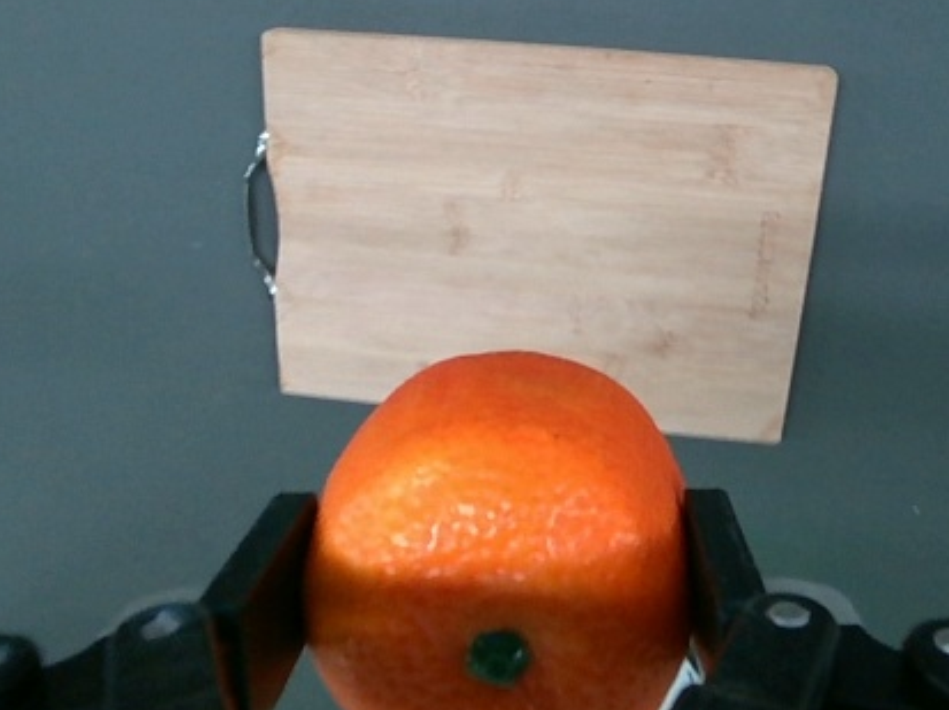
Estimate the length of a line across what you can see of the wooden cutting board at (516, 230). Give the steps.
True span: about 32.5 cm
Opposite edges: (276, 211), (810, 255)
Span in the image = sqrt((810 - 276)^2 + (255 - 211)^2) = 536 px
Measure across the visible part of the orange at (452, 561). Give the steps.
True span: about 5.8 cm
Opposite edges: (309, 561), (683, 561)
Span in the image = 683 - 309 = 374 px
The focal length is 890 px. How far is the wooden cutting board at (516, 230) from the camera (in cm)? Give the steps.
Depth = focal length * true span / span in the image = 890 * 32.5 / 536 = 54.0 cm
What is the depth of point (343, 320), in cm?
57.1
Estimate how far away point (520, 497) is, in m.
0.13
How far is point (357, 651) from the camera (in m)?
0.13
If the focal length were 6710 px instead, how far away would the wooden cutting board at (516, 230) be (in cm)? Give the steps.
Depth = focal length * true span / span in the image = 6710 * 32.5 / 536 = 406.9 cm
